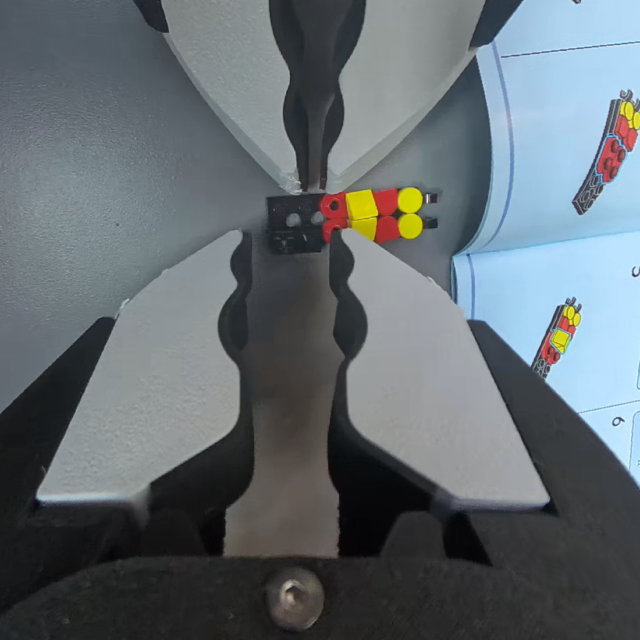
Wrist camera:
Which of the spot at (482, 442) or the spot at (96, 75) is the shorter distance from the camera? Answer in JSON.
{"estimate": "spot at (482, 442)"}
What depth would a depth sensor at the camera report for the spot at (199, 267) (millimeters)? Answer in JSON.
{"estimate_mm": 106}
Which is closest to the camera between the spot at (240, 18) and the spot at (90, 276)? Answer in JSON.
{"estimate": "spot at (240, 18)"}
Quick one: depth of the spot at (419, 277) (millimeters)? Answer in JSON.
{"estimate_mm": 107}
Is the spot at (359, 100) nearer than 42 mm to the camera or not? Answer in JSON.
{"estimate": false}
